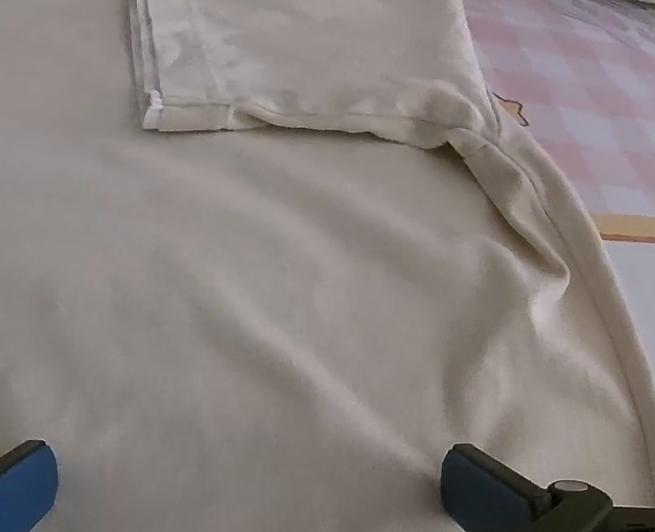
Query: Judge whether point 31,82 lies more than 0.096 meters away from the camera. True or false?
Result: true
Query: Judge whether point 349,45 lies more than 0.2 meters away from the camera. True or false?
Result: true
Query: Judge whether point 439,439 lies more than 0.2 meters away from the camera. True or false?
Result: false
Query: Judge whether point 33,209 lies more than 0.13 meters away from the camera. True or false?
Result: true
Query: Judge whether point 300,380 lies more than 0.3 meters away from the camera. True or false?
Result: false
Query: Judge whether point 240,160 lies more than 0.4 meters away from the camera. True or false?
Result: false
